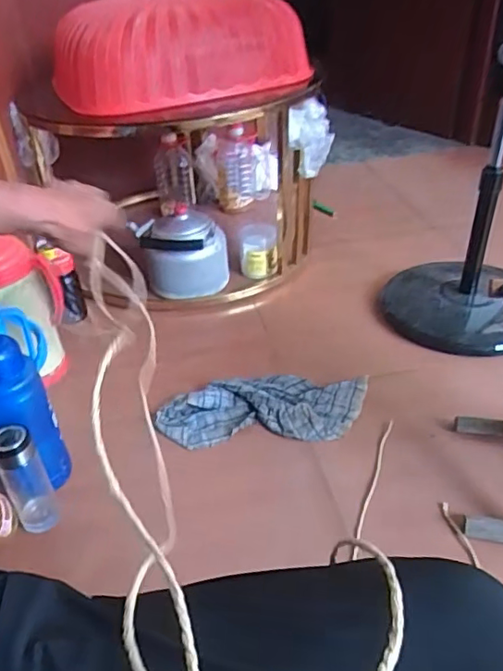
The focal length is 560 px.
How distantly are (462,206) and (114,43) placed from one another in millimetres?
1135

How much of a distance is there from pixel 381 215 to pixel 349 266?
0.36m

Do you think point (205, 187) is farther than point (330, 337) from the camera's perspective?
Yes

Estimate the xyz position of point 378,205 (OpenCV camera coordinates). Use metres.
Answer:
(0.406, -0.416, 1.872)

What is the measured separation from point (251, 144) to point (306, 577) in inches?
63.63

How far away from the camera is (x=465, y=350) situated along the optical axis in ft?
3.91

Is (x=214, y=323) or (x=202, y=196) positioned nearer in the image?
(x=214, y=323)

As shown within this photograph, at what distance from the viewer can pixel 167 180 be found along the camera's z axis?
179.8 centimetres

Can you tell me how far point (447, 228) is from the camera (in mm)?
1684

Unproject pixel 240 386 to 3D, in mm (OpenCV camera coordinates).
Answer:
(-23, 101, 1096)

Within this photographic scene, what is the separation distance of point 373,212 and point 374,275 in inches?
16.93

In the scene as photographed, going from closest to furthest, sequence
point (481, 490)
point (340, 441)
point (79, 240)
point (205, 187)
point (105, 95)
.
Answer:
point (79, 240) → point (481, 490) → point (340, 441) → point (105, 95) → point (205, 187)

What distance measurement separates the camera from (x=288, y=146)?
1303mm

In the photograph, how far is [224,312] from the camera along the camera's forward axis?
138.9 centimetres

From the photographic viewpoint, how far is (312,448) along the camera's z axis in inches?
40.06

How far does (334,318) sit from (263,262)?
0.25 meters

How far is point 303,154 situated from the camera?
132.1cm

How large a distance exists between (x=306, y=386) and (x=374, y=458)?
198 millimetres

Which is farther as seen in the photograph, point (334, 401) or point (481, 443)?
point (334, 401)

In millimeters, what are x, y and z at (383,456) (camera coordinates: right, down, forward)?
(228, 213, 991)

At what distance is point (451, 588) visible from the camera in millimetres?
302

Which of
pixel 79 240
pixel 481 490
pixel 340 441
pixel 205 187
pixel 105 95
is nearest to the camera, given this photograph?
pixel 79 240

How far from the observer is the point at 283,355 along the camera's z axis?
1.26 metres
